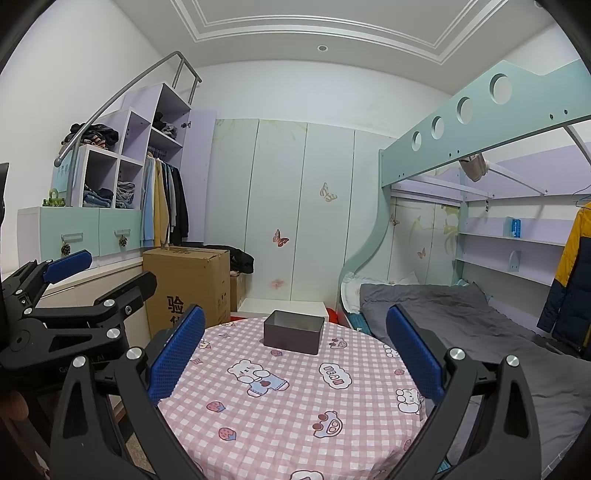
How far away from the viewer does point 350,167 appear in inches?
67.95

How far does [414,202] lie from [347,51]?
1479mm

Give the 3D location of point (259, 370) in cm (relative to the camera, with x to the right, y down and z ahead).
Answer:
(-7.6, 28.1, 43.4)

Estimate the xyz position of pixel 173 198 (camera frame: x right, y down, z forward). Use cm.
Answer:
(-85.5, -29.8, 143.0)

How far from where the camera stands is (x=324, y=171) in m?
1.729

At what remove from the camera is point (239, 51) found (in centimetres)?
152.0

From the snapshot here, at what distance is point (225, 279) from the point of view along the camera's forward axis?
50.03 inches

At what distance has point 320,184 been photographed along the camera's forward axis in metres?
1.737

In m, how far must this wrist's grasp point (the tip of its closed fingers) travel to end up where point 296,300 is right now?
1.737

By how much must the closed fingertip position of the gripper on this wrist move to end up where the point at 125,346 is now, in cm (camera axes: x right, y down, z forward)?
(-7.7, 1.1, -5.6)

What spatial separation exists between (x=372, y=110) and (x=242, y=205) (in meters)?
1.408

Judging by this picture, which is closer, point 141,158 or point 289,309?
point 141,158

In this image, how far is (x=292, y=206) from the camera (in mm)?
1751

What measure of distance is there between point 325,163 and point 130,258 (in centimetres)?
153.8

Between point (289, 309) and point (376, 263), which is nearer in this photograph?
point (289, 309)

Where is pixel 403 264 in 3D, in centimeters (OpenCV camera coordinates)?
(92.4, 20.4, 177.4)

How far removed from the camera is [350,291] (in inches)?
64.55

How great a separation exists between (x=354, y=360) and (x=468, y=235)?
1877mm

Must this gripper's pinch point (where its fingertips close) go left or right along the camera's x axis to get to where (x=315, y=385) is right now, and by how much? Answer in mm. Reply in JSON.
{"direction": "right", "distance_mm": 41}

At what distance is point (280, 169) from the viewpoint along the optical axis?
5.667ft

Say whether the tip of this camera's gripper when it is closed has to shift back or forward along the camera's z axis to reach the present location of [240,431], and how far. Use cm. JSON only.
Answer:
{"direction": "forward", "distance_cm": 12.5}

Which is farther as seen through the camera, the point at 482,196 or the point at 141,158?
the point at 482,196

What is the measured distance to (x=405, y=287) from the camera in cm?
149.7

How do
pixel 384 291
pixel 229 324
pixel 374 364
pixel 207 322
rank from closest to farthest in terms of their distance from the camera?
pixel 374 364
pixel 229 324
pixel 207 322
pixel 384 291

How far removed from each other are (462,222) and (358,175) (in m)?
1.116

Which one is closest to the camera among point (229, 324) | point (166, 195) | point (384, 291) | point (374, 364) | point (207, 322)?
point (374, 364)

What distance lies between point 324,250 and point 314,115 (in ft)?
3.691
